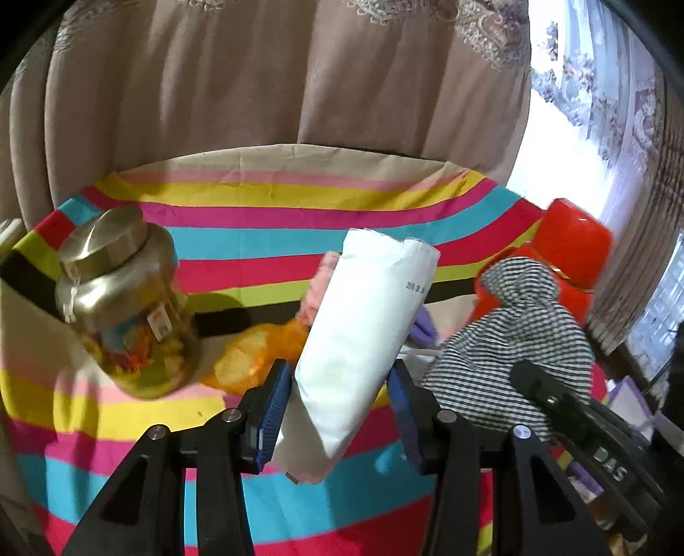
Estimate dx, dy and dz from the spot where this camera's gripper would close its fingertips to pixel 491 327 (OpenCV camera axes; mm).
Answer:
(112, -11, 36)

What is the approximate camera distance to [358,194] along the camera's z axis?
0.510 meters

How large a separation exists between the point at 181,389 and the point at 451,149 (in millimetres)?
685

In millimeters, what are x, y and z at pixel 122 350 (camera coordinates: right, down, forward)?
(-182, 47, 165)

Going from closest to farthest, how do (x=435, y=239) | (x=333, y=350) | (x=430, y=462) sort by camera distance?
1. (x=430, y=462)
2. (x=333, y=350)
3. (x=435, y=239)

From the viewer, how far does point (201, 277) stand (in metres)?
0.366

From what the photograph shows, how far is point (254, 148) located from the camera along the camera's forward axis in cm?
40.0

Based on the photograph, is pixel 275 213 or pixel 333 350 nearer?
pixel 333 350

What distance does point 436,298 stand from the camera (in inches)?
15.66

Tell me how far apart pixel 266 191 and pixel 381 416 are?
1.350 feet

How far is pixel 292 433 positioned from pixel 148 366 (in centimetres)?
17.1

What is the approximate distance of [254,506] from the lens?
161mm

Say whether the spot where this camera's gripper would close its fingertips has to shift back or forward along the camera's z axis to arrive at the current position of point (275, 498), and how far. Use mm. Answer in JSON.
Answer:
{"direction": "forward", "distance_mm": 40}

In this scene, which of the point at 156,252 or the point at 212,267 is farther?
the point at 212,267

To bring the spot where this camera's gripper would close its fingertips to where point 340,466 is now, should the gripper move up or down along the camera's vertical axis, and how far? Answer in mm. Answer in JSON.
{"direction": "down", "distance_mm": 119}

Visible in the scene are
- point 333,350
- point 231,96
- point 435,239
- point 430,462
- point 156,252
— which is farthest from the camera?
point 435,239

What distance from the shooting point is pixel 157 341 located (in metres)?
0.192

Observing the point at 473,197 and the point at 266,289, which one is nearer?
the point at 266,289

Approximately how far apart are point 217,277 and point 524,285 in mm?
384

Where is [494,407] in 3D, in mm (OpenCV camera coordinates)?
(98, 70, 132)

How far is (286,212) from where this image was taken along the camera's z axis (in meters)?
0.471

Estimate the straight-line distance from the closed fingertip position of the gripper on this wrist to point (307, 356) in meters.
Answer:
0.023

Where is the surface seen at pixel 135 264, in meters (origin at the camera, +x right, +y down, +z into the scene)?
(-0.159, -0.024, 0.163)

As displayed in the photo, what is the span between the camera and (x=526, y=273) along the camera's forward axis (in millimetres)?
154

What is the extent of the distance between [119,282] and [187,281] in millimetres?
213

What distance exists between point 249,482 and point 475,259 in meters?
0.544

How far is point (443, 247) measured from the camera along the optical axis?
523mm
